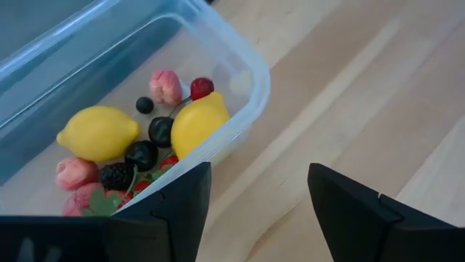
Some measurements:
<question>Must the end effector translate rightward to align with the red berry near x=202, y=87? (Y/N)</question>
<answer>N</answer>
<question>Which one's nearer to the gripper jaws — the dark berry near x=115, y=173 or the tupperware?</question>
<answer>Closest is the dark berry.</answer>
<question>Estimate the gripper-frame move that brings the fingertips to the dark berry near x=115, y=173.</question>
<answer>Move the gripper 0.101 m left, 0.034 m down and 0.060 m forward.</answer>
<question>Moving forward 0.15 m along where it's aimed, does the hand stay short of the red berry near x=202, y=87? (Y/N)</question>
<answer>N</answer>
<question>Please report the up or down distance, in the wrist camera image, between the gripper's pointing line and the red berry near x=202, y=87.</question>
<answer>Around 0.025 m up, I think.</answer>
